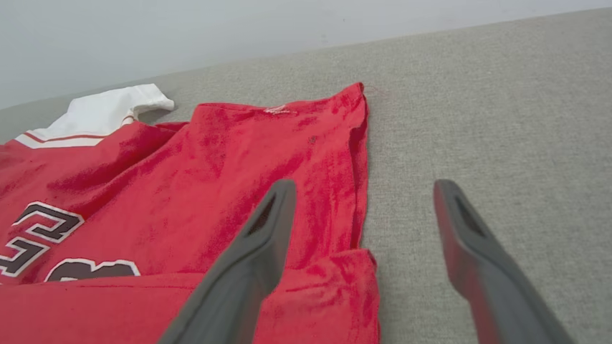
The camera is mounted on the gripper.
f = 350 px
The 3D distance between the garment at <227, 174> and pixel <596, 338> comes to 23.8 cm.
Pixel <496, 11> has a depth from the camera of 48.2 cm.
Measured from the camera, the garment at <227, 174> is 26.8 cm away.
The estimated depth of pixel <114, 193> from the camera is 29.5 cm.
Going straight from pixel <496, 11> to pixel <322, 116> covers 38.6 cm.
The z-distance from the camera to pixel <489, 169> is 20.8 cm.
In this photo, of pixel <596, 338> and pixel <341, 137>, the one closer to the camera is pixel <596, 338>.
In camera coordinates, pixel <44, 101> has a depth of 55.5 cm.
